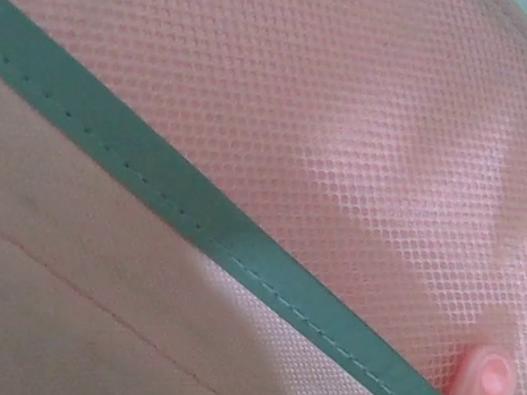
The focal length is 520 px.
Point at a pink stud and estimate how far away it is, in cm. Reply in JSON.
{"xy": [482, 379], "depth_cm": 11.8}
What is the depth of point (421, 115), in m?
0.115
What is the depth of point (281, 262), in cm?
10.0
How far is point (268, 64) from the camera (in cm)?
10.0
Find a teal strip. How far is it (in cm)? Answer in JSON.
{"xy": [165, 188], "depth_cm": 9.2}
